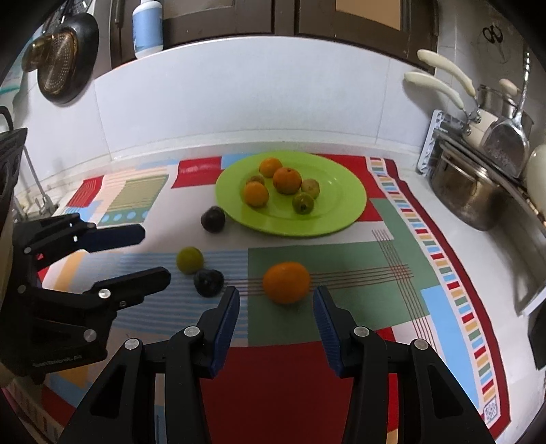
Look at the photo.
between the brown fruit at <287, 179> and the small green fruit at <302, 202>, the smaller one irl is the small green fruit.
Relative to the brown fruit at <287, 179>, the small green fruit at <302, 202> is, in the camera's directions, 2 centimeters to the right, 4 centimeters down and 3 centimeters back.
